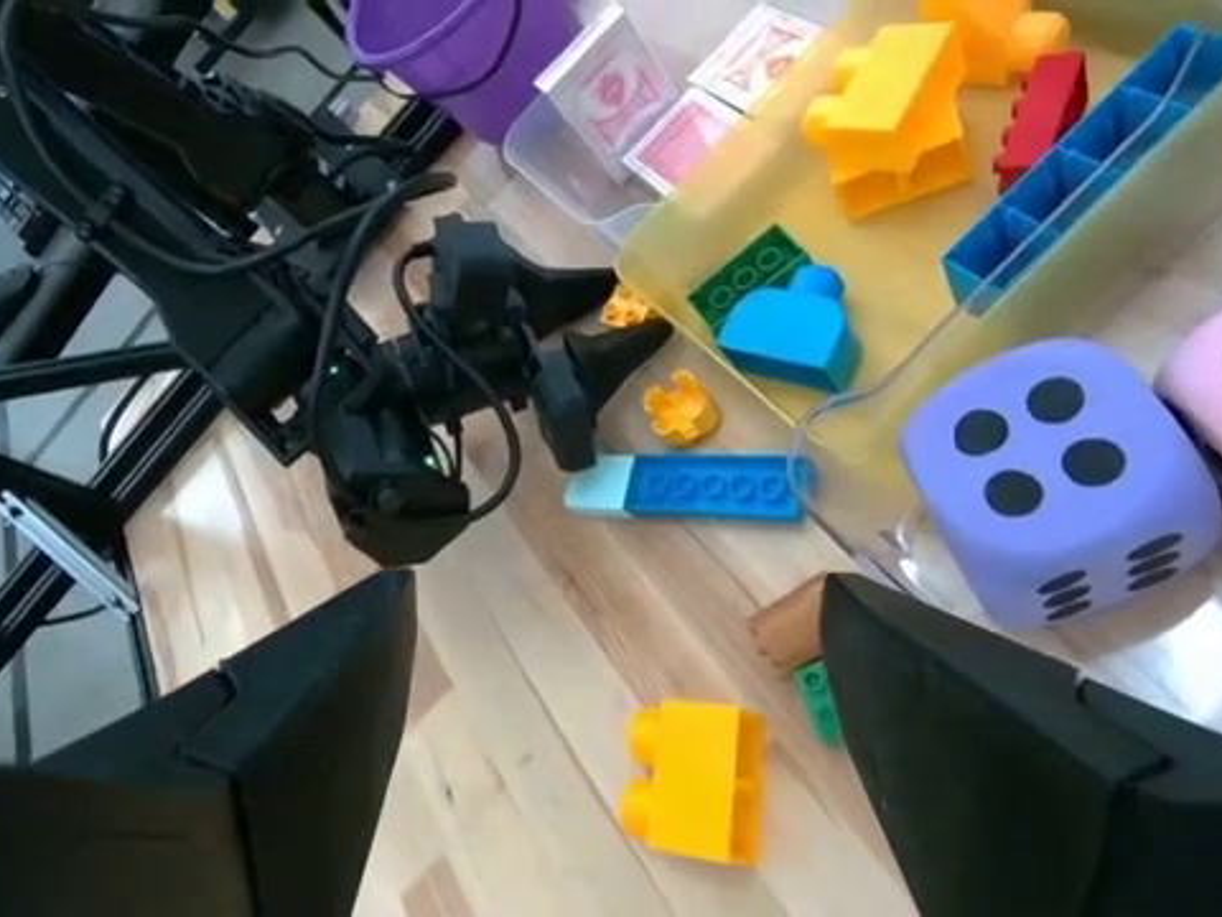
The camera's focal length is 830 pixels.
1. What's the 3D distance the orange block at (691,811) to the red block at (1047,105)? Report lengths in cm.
35.4 cm
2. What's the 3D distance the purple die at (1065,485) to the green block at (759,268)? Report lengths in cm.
21.7 cm
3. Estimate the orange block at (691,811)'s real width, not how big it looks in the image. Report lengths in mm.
48 mm
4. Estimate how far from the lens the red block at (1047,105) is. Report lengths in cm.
37.4 cm
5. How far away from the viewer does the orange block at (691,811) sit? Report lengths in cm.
34.9 cm
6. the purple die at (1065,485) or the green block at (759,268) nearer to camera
the purple die
